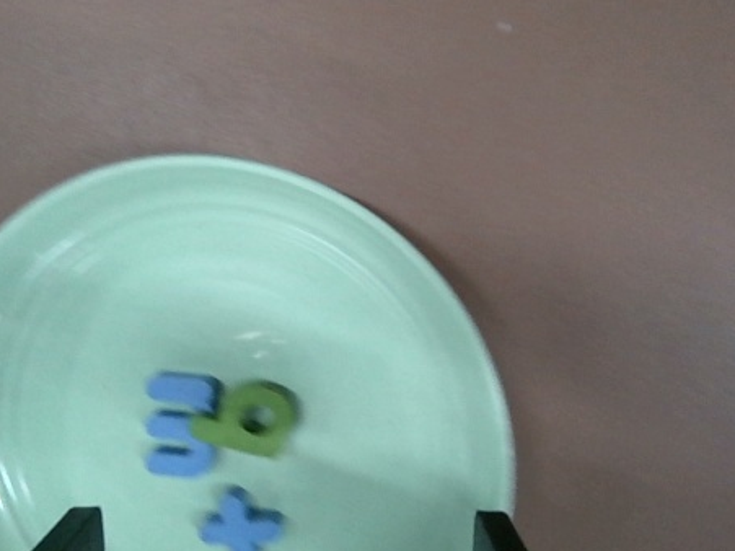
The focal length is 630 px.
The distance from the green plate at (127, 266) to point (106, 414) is 2.2 inches.
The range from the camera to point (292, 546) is 8.8 inches.
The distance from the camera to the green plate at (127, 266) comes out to 8.5 inches.
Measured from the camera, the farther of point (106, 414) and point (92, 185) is point (106, 414).
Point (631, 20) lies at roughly 8.1 inches from the camera.
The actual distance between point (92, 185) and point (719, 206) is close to 7.9 inches.
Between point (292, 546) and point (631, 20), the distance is 8.3 inches.
